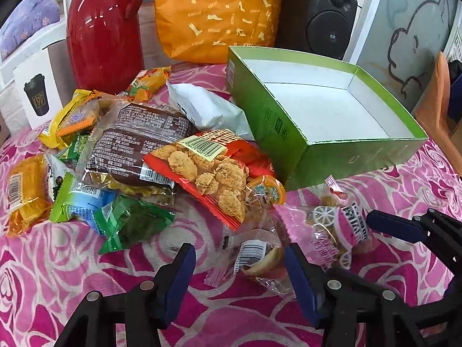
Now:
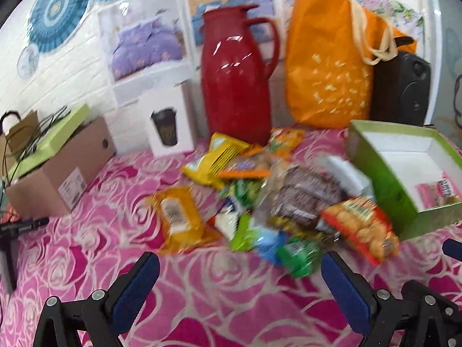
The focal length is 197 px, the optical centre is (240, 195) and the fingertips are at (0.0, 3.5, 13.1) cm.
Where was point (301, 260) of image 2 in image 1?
[113, 226]
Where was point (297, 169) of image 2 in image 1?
[130, 107]
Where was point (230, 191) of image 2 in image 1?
[66, 151]
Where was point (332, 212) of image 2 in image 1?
[162, 154]
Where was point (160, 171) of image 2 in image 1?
[29, 144]
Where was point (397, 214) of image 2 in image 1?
[284, 153]
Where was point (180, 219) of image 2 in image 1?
[18, 194]
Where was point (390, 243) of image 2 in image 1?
[265, 193]
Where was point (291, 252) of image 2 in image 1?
[104, 216]
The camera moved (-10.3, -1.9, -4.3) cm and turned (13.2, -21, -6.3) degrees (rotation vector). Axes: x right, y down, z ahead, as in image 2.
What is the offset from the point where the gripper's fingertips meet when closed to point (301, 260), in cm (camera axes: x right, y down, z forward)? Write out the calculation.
Match in image 1: (113, 226)
Lens distortion: too large to triangulate
Depth: about 17.1 cm
Right of the camera: about 5.7 cm
Down from the camera: about 6.0 cm
Offset = (right, down, depth) - fingertips = (5.7, 6.0, 17.1) - (0.0, 3.5, 13.1) = (5.7, 2.5, 4.0) cm
Between the fingers? no
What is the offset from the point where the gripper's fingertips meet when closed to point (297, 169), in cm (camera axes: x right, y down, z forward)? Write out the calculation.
Match in image 1: (130, 107)
Lens distortion: too large to triangulate
Depth: about 23.4 cm
Right of the camera: about 7.1 cm
Down from the camera: about -3.2 cm
Offset = (right, down, depth) - fingertips = (7.1, -3.2, 23.4) - (0.0, 3.5, 13.1) = (7.1, -6.7, 10.3) cm
Between the fingers? no
